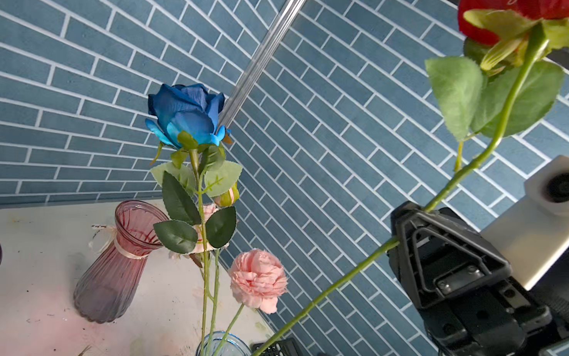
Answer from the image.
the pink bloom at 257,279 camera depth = 289 millimeters
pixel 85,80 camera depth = 461 millimeters
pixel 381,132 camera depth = 724 millimeters
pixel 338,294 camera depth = 749 millimeters
